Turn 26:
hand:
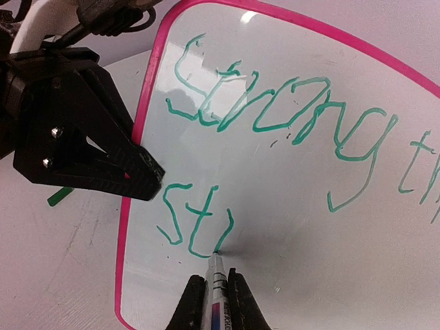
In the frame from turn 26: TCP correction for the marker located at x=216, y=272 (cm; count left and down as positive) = (0.2, -0.2)
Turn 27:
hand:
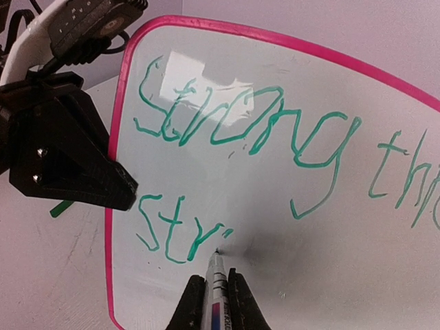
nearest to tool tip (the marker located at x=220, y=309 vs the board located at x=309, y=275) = marker
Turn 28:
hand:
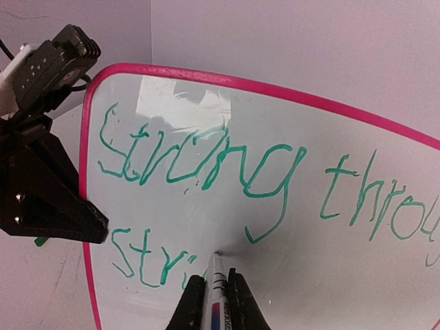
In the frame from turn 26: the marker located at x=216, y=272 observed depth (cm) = 9.8
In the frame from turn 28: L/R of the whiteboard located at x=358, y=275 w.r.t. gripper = right
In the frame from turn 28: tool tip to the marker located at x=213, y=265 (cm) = 1.9
